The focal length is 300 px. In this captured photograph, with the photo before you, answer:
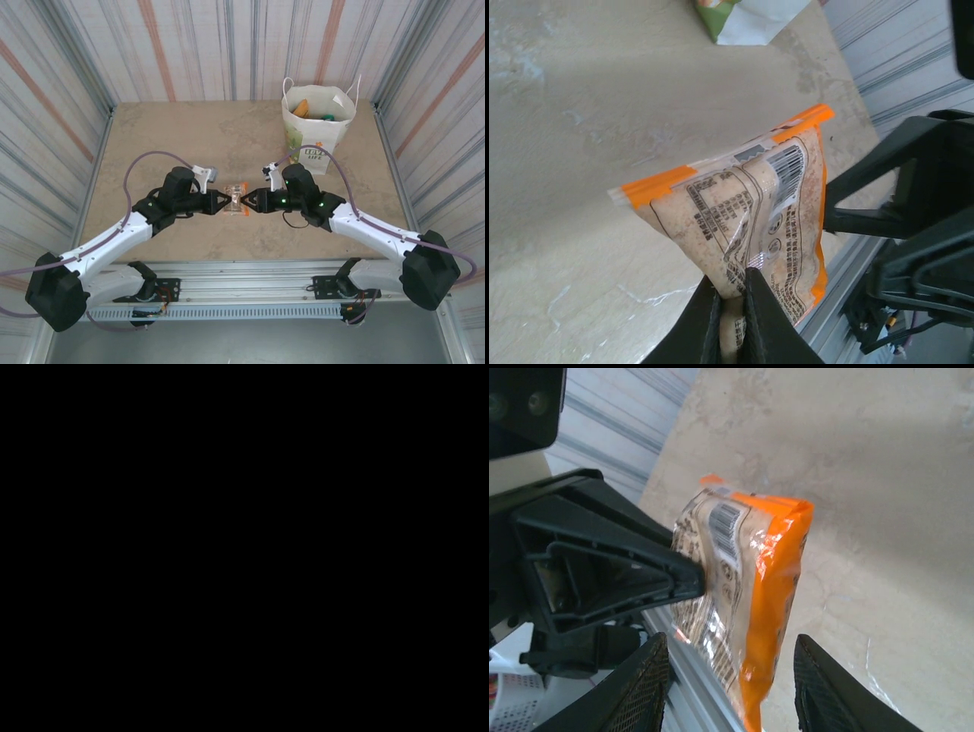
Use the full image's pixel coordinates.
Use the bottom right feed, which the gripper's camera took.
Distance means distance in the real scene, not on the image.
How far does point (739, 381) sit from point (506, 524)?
1.446 feet

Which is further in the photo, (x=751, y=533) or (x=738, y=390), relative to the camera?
(x=738, y=390)

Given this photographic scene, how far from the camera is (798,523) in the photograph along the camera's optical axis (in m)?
0.084

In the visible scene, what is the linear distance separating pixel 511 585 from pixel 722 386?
0.476m

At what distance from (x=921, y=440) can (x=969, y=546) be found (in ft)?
0.311

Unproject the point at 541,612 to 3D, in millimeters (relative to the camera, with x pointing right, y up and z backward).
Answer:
(-86, -30, -136)

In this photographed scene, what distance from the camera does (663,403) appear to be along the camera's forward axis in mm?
641

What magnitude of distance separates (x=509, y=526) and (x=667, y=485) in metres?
0.446

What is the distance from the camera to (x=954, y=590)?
0.647 ft

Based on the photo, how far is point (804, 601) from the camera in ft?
0.910

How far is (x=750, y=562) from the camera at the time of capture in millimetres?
90

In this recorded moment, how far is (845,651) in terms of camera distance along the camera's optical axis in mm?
238

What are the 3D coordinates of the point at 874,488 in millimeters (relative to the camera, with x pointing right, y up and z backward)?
(126, 52, -257)

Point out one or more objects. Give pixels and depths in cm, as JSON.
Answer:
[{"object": "orange packet", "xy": [751, 565], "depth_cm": 9.1}, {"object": "table", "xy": [883, 474], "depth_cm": 25.4}]

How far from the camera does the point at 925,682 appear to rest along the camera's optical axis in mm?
195

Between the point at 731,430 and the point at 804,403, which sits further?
the point at 731,430

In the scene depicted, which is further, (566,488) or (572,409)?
(572,409)

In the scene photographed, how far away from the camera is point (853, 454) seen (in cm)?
28.1
